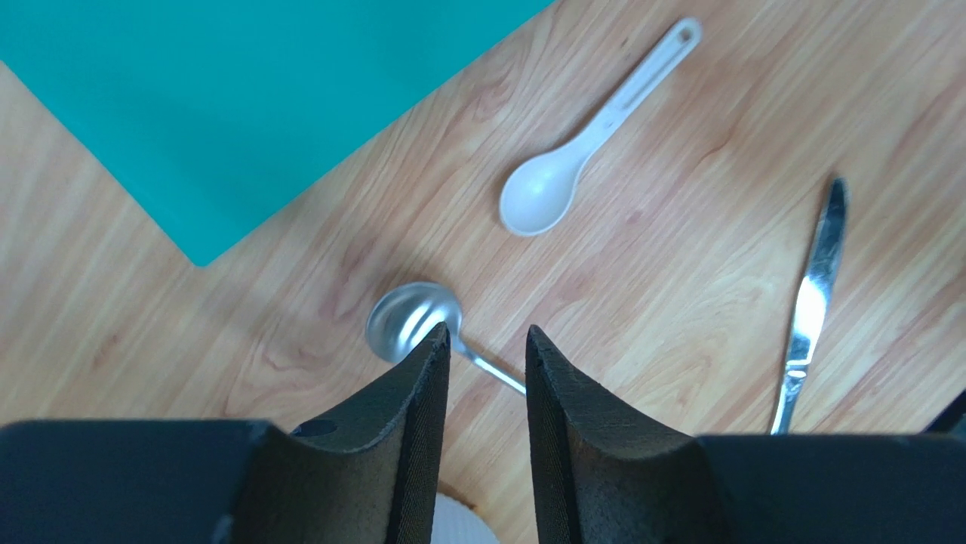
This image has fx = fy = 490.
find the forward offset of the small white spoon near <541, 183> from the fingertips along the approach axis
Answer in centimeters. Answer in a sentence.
Along where the gripper points, the separation between its tips and the small white spoon near <541, 183> is 11.0 cm.
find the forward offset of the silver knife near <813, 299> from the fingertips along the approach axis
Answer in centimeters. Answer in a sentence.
Along where the gripper points, the separation between its tips and the silver knife near <813, 299> is 9.4 cm.
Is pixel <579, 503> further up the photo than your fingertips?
No.
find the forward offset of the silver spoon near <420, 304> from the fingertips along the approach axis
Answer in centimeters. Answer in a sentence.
Along where the gripper points, the separation between its tips and the silver spoon near <420, 304> is 6.2 cm.
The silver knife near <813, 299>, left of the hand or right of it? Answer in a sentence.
Aligning the TCP with the silver knife near <813, 299> requires a shift to the right.
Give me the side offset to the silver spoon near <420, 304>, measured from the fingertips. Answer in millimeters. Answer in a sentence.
The lateral move that lines the hand up with the silver spoon near <420, 304> is 34 mm left.
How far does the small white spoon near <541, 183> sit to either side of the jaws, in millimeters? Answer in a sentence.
For the fingers to line up with the small white spoon near <541, 183>, the hand should shift 25 mm right.
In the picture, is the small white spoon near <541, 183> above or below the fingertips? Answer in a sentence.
The small white spoon near <541, 183> appears above the fingertips in the picture.
